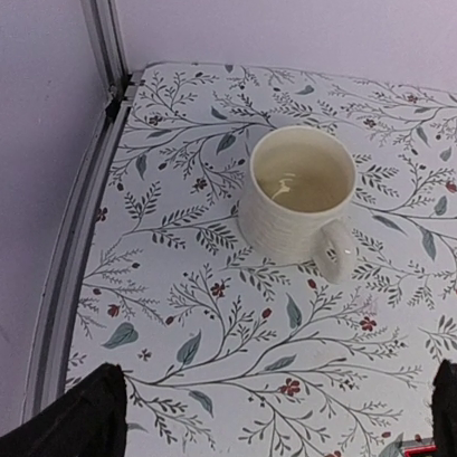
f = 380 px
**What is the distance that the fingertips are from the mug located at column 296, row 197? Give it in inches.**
11.2

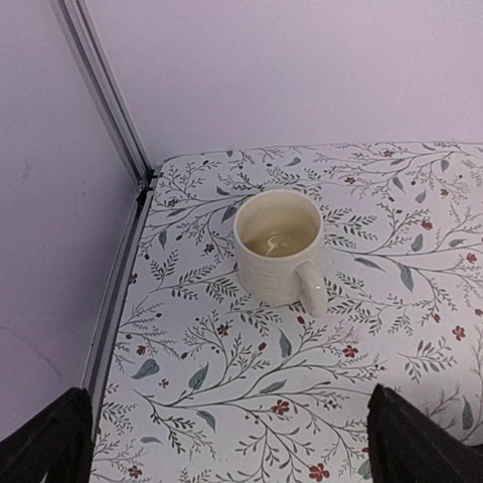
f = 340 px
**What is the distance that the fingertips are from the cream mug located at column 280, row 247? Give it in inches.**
12.3

